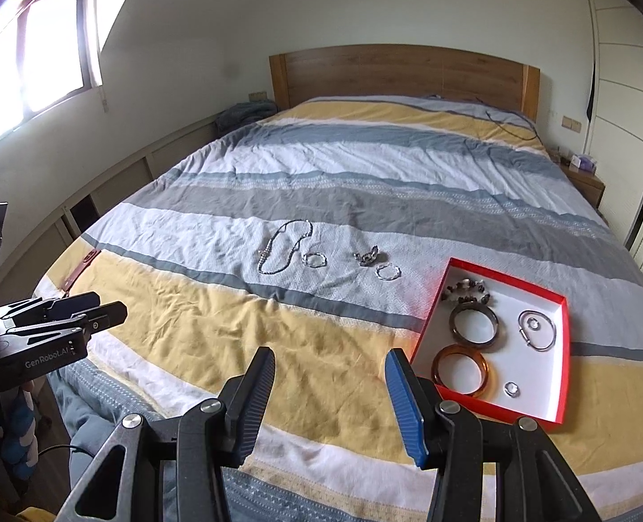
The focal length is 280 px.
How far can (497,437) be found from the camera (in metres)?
0.058

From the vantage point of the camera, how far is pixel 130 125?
121.9cm

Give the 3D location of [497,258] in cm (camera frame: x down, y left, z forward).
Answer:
(-1.0, -30.7, 41.2)

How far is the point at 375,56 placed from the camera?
142.2cm

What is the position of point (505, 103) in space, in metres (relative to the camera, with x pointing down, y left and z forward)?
(-1.055, -1.163, 1.261)

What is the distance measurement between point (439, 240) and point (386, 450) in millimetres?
367

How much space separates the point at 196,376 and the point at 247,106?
6.893ft

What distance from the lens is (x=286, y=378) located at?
0.300 m

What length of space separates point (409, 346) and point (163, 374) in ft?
1.104

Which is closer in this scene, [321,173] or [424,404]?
[424,404]

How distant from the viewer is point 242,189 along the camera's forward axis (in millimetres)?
753

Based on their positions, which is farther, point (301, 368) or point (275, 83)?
point (275, 83)

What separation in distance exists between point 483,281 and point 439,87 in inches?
64.34

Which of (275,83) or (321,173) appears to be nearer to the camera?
(321,173)

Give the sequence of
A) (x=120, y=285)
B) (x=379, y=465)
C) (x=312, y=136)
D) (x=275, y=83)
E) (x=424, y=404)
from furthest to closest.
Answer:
(x=275, y=83), (x=312, y=136), (x=120, y=285), (x=379, y=465), (x=424, y=404)

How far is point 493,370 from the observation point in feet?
0.904

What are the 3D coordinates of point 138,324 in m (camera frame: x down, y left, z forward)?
(0.103, 0.322, 0.395)

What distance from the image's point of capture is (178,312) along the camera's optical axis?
15.75 inches

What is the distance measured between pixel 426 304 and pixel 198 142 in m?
2.042

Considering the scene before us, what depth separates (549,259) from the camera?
1.290ft

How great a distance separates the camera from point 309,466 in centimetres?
21.6

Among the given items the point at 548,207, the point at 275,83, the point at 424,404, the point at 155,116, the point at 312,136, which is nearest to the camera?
the point at 424,404

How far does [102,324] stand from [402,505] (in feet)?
0.985
